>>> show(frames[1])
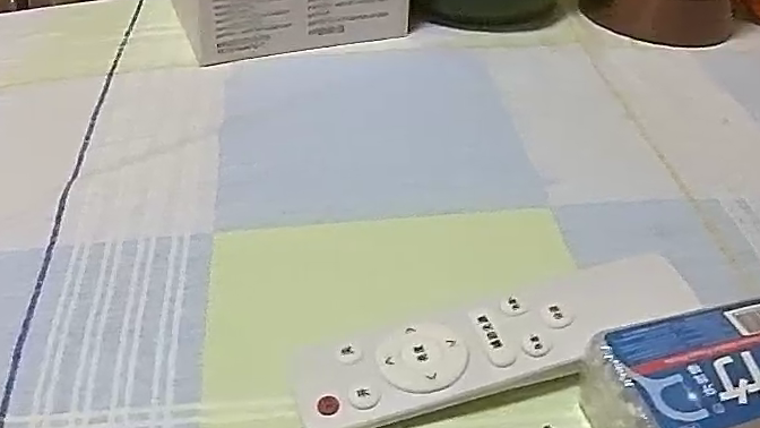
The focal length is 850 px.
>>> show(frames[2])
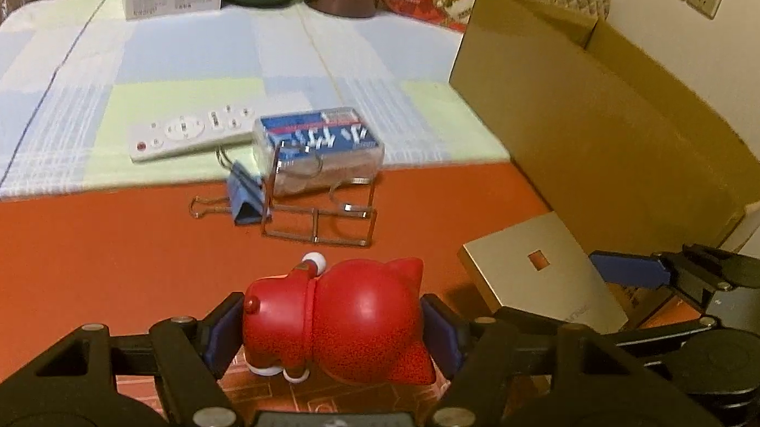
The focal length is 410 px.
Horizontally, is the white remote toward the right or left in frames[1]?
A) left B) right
B
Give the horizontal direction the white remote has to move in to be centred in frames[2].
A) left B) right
B
